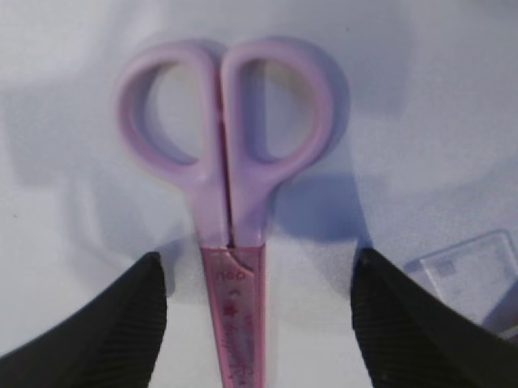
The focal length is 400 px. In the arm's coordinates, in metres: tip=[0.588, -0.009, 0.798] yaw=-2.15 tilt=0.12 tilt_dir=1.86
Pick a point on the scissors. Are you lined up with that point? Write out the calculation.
Scissors: pixel (227, 185)
Going straight down, the gripper lands at: (256, 261)
Offset right in the image: about -0.008 m
Offset up in the image: about 0.028 m
Image right, in the arm's axes = (cos(yaw), sin(yaw)) = (cos(-2.15), sin(-2.15)) = (-0.547, -0.837)
Image up, in the arm's axes = (-sin(yaw), cos(yaw)) = (0.837, -0.547)
Move = offset right * image right + offset up * image up = -0.008 * (-0.547, -0.837) + 0.028 * (0.837, -0.547) = (0.028, -0.009) m
Target = tip + move = (0.588, -0.009) + (0.028, -0.009) = (0.616, -0.018) m
Length of the move = sqrt(0.028^2 + (-0.009)^2) = 0.029 m
Lined up (within 0.02 m)? 0.029 >= 0.02, so no
